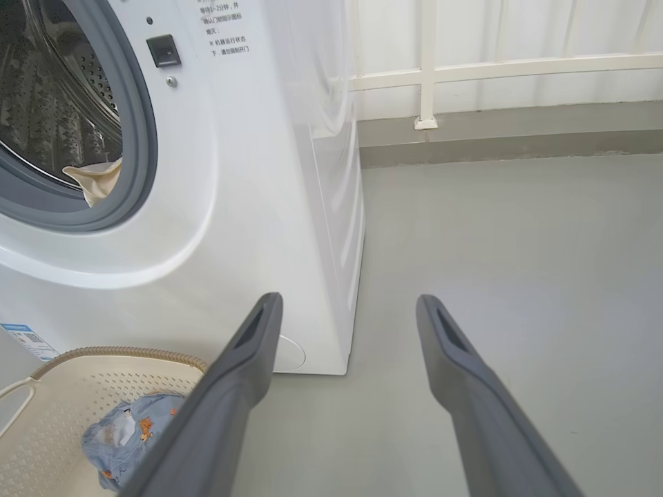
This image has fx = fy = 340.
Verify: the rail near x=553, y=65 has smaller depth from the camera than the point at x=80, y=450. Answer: Nope.
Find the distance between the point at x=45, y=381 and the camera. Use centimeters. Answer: 45.0 centimeters.
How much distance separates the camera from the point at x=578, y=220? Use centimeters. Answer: 70.2 centimeters.
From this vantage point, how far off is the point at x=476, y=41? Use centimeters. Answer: 89.8 centimeters.
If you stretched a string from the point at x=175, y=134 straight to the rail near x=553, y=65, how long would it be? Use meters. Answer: 1.010 meters.
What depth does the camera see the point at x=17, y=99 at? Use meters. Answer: 0.464 meters.
